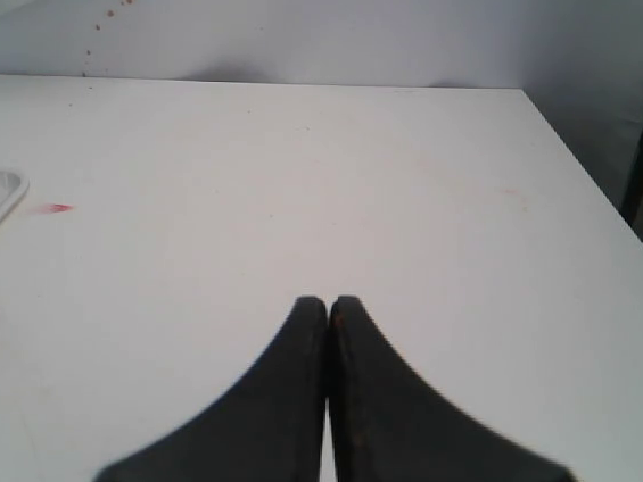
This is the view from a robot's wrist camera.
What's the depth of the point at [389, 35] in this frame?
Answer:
Around 701 mm.
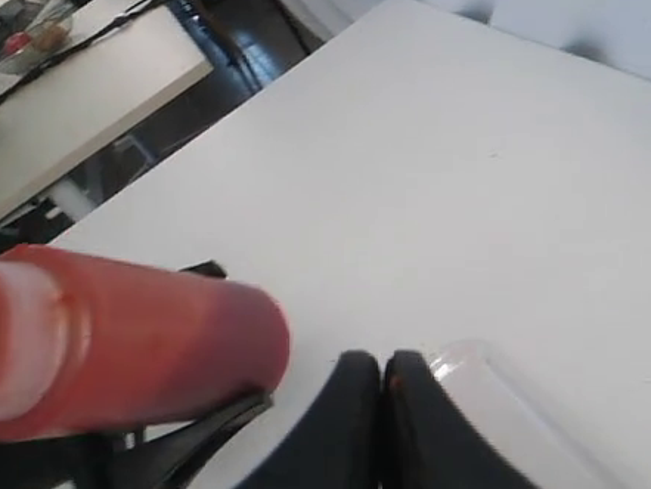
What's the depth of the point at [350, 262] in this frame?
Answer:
Around 603 mm.
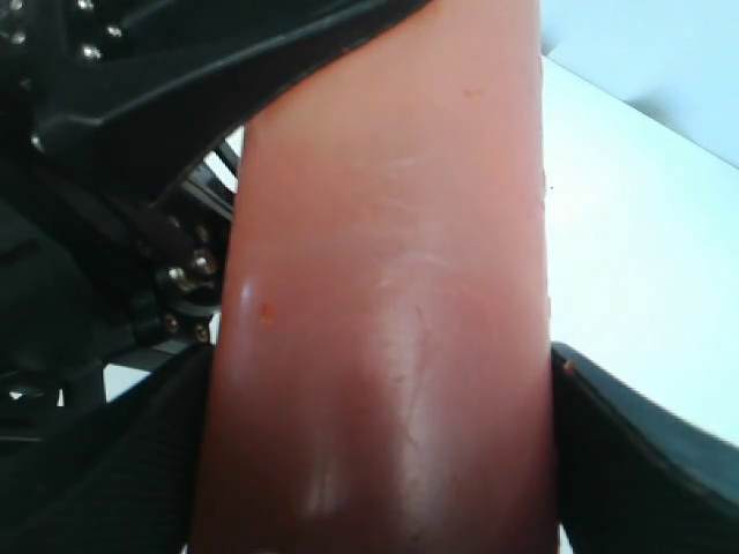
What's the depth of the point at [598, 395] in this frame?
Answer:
Around 86 mm.
